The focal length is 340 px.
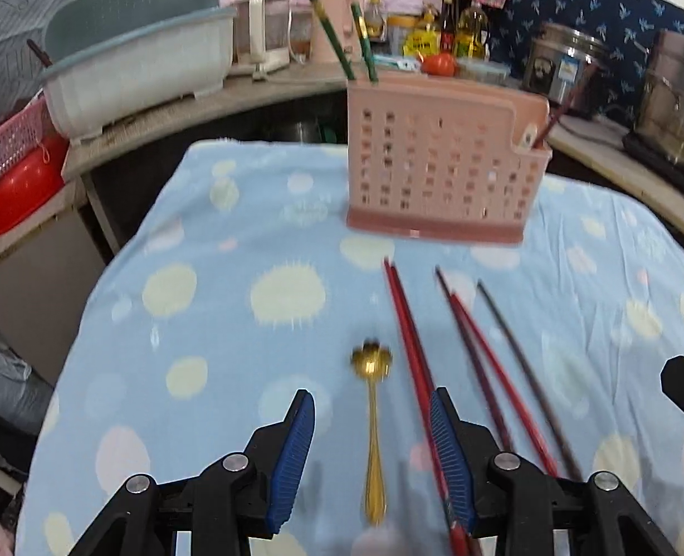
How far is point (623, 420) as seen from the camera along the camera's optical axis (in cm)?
17.6

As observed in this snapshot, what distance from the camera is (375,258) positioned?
0.995 ft

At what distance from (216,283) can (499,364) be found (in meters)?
0.235

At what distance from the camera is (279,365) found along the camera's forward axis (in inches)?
8.95

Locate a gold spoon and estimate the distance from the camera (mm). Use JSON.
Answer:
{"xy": [373, 425], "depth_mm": 196}

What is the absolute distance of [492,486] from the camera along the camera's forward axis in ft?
0.211

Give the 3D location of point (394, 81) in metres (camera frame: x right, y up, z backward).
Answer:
(0.044, 0.186, -0.281)

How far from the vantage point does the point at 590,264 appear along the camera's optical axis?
0.298m

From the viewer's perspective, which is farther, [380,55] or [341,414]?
[380,55]

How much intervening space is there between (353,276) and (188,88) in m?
0.560

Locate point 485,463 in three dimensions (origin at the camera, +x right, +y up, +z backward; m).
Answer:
(0.036, -0.047, -0.072)

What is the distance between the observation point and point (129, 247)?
0.315 meters

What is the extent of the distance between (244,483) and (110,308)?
0.270 m

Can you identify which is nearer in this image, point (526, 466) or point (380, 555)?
point (526, 466)

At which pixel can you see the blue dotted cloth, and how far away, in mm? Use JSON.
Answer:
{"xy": [203, 336], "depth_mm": 243}

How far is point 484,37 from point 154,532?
51.60 inches

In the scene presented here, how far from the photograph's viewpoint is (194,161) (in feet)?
1.442

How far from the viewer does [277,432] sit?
0.301 feet

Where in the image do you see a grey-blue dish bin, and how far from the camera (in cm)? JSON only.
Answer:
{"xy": [142, 57], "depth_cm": 43.9}

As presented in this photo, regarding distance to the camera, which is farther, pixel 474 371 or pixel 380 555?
pixel 474 371

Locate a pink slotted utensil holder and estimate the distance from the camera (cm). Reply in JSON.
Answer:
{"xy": [440, 160], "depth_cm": 27.2}
